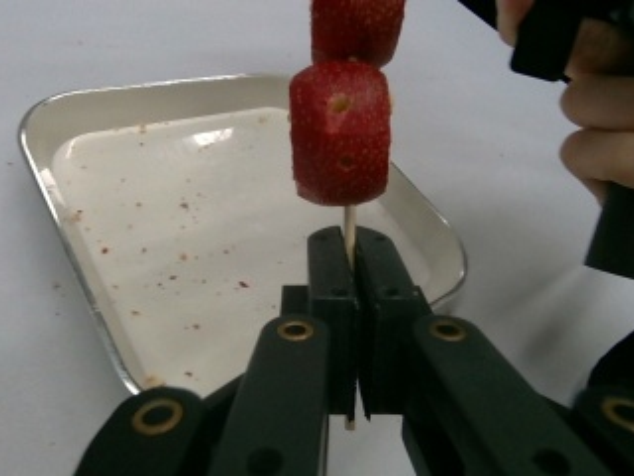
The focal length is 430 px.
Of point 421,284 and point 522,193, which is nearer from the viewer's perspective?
point 421,284

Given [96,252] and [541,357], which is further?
[541,357]

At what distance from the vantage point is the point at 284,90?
0.24 m

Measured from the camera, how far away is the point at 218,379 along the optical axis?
0.14m

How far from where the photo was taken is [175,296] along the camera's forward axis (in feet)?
0.50

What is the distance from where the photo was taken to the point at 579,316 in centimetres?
22.1

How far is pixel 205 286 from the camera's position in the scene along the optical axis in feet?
0.52

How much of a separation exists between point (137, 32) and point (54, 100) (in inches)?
4.17

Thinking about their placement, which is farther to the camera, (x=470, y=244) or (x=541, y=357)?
(x=470, y=244)

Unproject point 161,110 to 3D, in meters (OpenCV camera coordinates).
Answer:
(-0.074, -0.061, 0.202)

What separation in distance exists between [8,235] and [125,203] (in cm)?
4.1

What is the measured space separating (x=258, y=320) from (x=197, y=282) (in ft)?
0.09

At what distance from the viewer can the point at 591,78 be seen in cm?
13.9

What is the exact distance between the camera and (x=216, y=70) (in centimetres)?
25.2

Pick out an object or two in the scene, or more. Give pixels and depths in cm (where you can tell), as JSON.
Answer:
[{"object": "metal tray", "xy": [129, 227], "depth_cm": 16.2}, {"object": "thin wooden skewer", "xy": [351, 221]}]

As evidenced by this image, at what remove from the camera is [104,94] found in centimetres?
18.2

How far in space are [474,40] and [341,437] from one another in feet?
1.38

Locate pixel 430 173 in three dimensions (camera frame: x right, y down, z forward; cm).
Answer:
(6.7, -3.8, 25.8)
